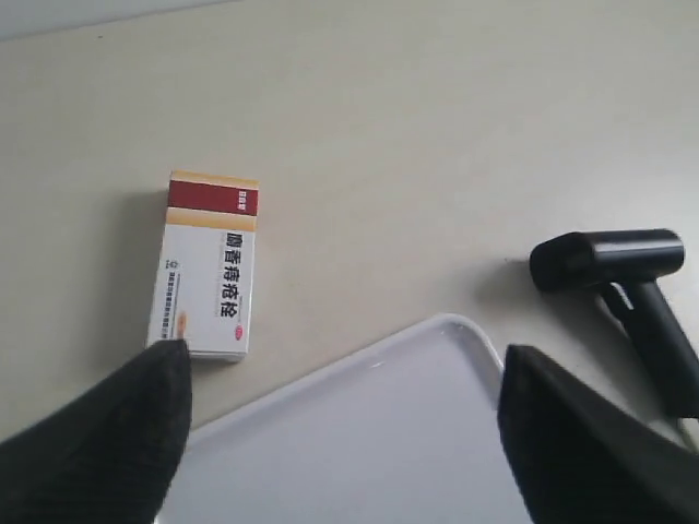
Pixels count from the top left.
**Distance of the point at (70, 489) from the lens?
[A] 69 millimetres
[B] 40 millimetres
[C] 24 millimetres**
A

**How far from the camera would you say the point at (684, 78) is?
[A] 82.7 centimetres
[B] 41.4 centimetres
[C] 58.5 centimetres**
C

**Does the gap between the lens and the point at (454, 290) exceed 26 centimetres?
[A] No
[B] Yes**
B

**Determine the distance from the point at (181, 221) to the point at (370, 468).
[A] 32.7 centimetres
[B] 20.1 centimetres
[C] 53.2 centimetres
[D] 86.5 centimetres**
B

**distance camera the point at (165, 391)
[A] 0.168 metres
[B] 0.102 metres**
B

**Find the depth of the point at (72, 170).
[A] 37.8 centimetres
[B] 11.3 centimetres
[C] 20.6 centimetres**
A

